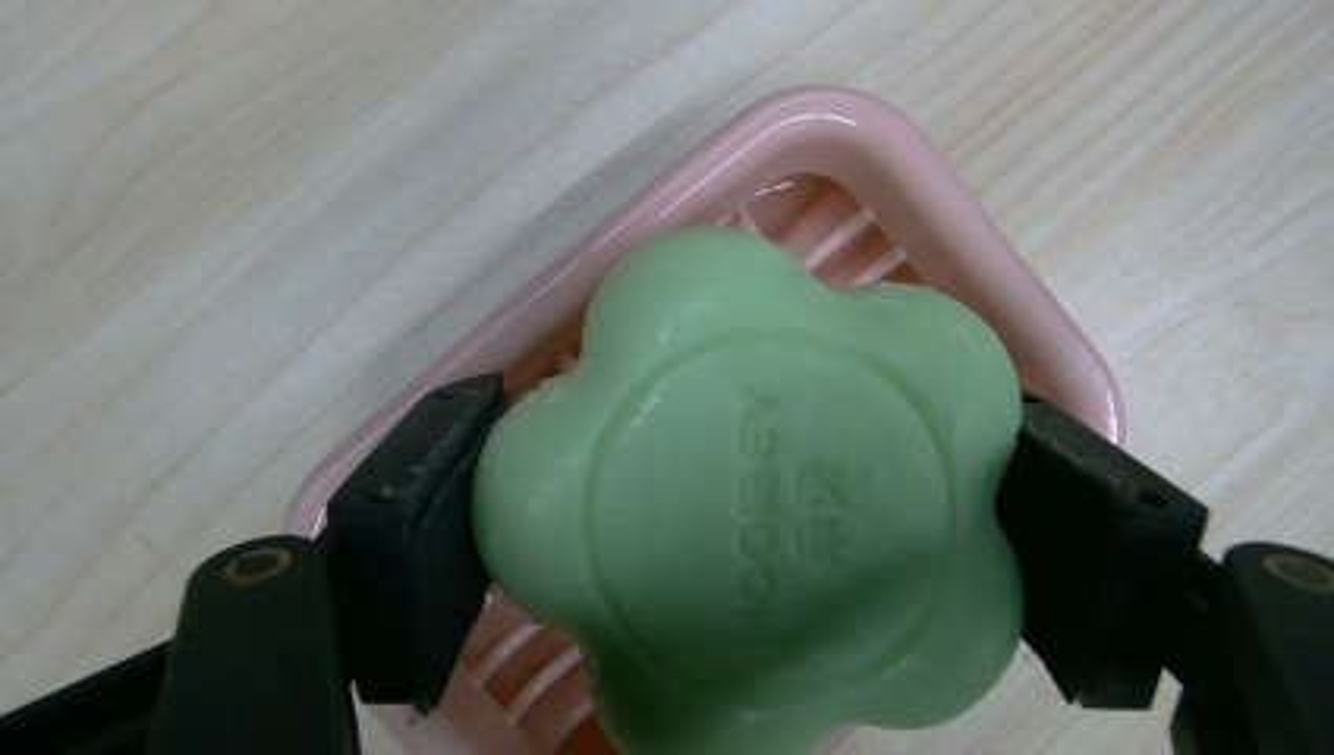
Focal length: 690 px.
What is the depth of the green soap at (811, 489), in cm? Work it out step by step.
Actual span ≈ 5.6 cm
Opposite edges: (476, 489), (995, 489)
Apparent span = 995 - 476 = 519 px
Depth = focal length · actual span / apparent span = 690 · 5.6 / 519 = 7.4 cm
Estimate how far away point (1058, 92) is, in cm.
13.9
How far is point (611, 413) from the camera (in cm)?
6.9
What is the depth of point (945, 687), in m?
0.074
